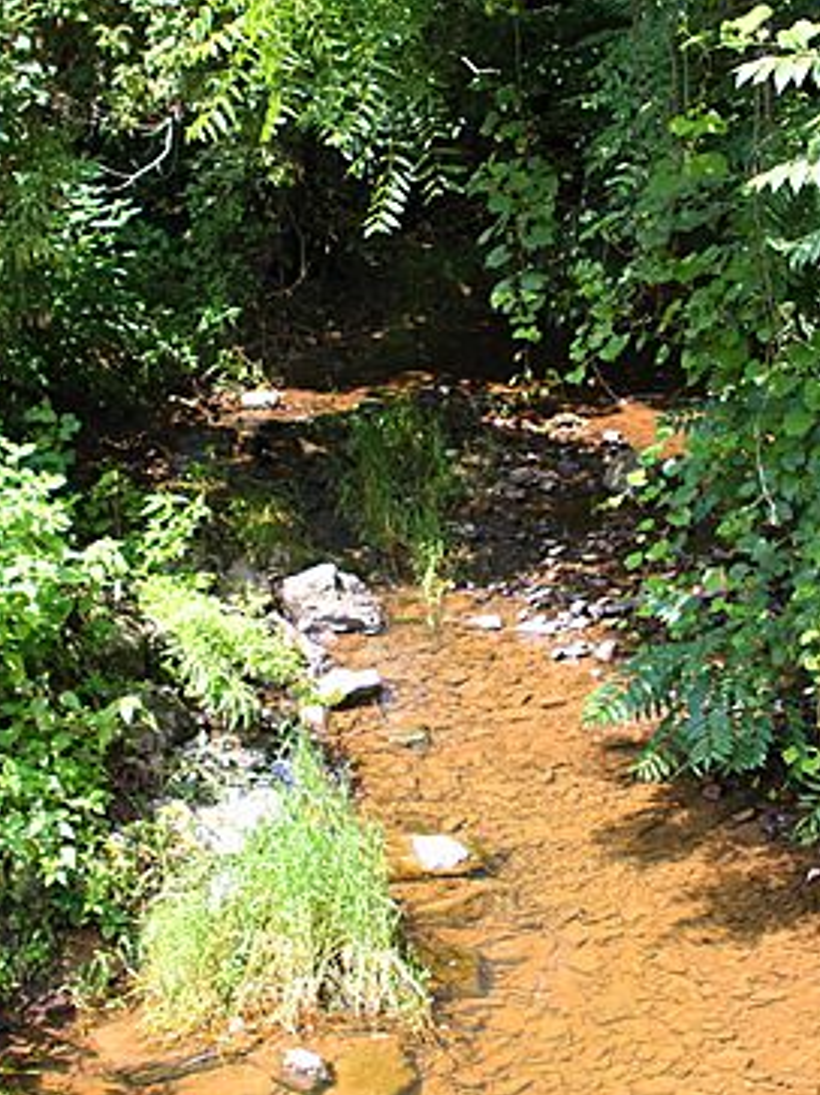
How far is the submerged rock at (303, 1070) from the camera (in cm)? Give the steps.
Endpoints: (280, 1070), (331, 1070)
True size ≈ 11.0 cm
Apparent size = 331 - 280 = 51 px
Focal length ≈ 1640 px
Distance = focal length · true size / apparent size = 1640 · 11.0 / 51 = 353.7 cm
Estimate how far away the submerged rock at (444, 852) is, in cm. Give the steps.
Endpoints: (411, 854), (470, 854)
True size ≈ 15.4 cm
Apparent size = 470 - 411 = 59 px
Distance = focal length · true size / apparent size = 1640 · 15.4 / 59 = 428.1 cm
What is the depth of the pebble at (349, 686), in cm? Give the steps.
Endpoints: (316, 696), (381, 678)
True size ≈ 21.2 cm
Apparent size = √((381 - 316)² + (696 - 678)²) = 67 px
Distance = focal length · true size / apparent size = 1640 · 21.2 / 67 = 518.9 cm
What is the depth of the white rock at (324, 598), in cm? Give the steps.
Endpoints: (278, 597), (378, 599)
True size ≈ 34.5 cm
Apparent size = √((378 - 278)² + (599 - 597)²) = 100 px
Distance = focal length · true size / apparent size = 1640 · 34.5 / 100 = 565.8 cm
